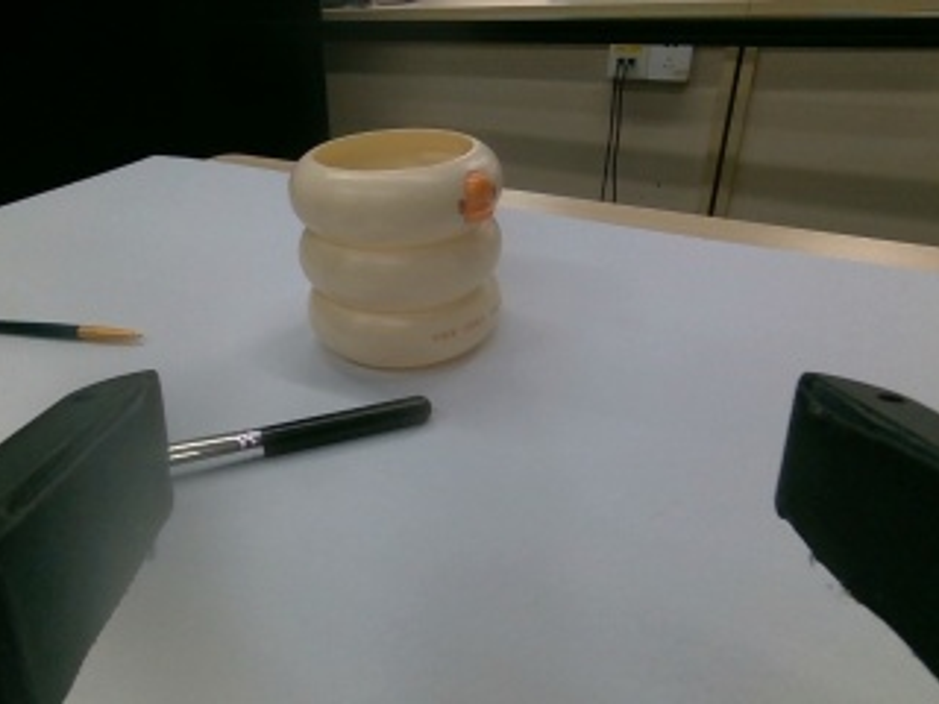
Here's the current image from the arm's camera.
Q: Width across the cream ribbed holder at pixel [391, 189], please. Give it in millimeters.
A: Approximately 97 millimeters.
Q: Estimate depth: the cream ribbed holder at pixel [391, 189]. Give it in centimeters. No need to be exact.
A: Approximately 27 centimeters.
